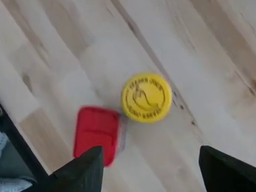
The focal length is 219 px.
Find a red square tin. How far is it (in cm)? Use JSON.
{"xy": [96, 135], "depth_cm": 24.2}
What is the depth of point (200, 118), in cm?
30.8
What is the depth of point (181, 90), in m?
0.309
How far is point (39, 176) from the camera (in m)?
0.341
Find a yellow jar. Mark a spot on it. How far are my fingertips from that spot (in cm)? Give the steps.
Where the fingertips would meet: at (154, 154), depth ≈ 10.9 cm
Yellow jar: at (147, 97), depth ≈ 20.6 cm
Forward = object depth - fingertip depth = 20.6 - 10.9 = 9.7 cm
Right of the fingertips ≈ 0.3 cm
Down from the fingertips ≈ -3.8 cm
Total distance = √(forward² + right² + down²) = √(9.7² + 0.3² + (-3.8)²) = 10.4 cm
